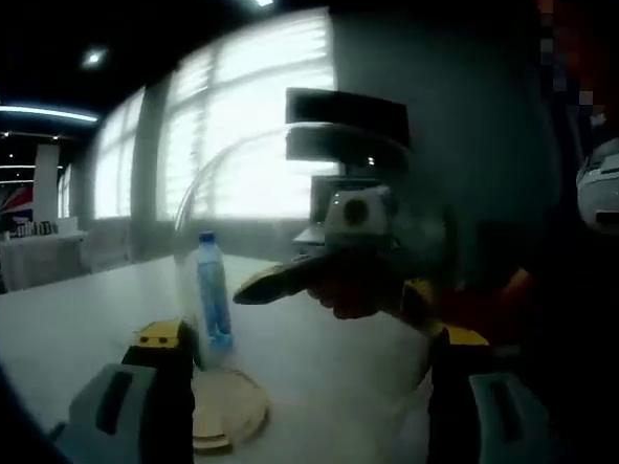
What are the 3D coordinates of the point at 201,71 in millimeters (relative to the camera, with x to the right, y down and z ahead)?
(-1151, -1683, 1678)

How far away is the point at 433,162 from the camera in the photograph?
3.528ft

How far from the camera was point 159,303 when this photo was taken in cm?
50.2

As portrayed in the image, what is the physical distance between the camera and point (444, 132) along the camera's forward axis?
1031 millimetres

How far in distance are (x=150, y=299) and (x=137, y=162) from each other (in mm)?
2519

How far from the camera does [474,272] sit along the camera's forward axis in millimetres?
1004

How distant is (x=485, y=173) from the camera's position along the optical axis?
0.954m

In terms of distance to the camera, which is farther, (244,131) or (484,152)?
(244,131)

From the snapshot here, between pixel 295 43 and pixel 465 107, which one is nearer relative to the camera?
pixel 465 107

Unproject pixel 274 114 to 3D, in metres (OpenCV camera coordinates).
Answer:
(-0.251, -0.842, 1.425)

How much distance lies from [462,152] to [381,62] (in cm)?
81.1

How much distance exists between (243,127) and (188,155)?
650mm

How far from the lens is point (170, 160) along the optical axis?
182.1 centimetres

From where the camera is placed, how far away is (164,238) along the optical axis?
1.871 meters

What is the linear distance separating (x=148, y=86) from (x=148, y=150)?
4.074ft

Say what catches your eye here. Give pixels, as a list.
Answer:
- white table (78,332)
- Mizone bottle (212,290)

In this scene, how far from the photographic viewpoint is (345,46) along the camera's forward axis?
3.961ft

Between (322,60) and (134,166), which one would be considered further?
(134,166)
